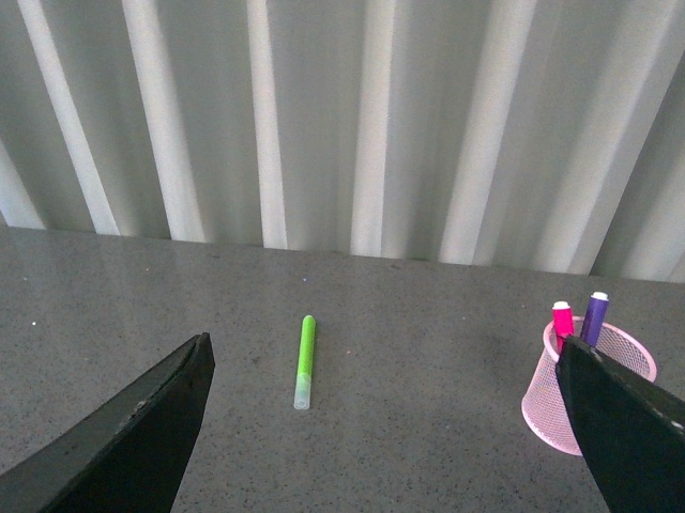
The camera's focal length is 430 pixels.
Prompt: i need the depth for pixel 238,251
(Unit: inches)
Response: That's 27.1 in.

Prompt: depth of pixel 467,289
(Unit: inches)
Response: The depth is 24.6 in.

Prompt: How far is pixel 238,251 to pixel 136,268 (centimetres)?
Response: Around 15.2 cm.

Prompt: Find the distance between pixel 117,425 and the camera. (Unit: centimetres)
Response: Somewhere near 6.8 cm.

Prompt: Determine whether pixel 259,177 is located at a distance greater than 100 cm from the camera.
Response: No

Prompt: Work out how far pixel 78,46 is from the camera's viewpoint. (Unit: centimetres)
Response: Roughly 56.2 cm from the viewpoint.

